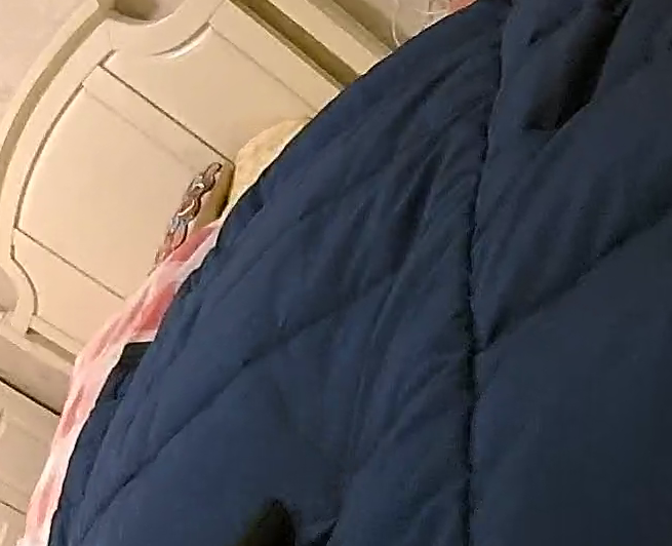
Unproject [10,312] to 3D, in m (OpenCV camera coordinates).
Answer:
(-1.154, 0.101, 2.020)

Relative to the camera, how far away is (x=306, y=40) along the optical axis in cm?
128.9

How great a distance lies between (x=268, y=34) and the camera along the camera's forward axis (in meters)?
1.266

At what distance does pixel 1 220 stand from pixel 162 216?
1.830 feet

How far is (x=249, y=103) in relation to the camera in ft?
4.556

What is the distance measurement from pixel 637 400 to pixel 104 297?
6.404 ft

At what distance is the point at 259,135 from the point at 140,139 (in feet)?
1.073

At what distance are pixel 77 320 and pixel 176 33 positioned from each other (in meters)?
1.054

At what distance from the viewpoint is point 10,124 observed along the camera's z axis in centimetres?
147.6

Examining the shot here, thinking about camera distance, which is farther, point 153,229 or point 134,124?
point 153,229

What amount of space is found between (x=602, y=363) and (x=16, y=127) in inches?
67.20

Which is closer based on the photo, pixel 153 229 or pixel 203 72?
pixel 203 72

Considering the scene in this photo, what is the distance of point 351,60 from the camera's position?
127.4cm

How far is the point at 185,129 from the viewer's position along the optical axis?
57.43 inches

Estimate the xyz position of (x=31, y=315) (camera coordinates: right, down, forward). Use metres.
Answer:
(-1.052, 0.112, 1.993)

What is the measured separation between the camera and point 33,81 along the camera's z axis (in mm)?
1384

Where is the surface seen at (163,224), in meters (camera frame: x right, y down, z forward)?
(-0.462, -0.134, 1.651)

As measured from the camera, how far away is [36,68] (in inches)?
53.60

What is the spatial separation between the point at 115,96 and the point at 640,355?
4.976 feet

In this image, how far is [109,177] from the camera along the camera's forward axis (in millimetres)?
1576
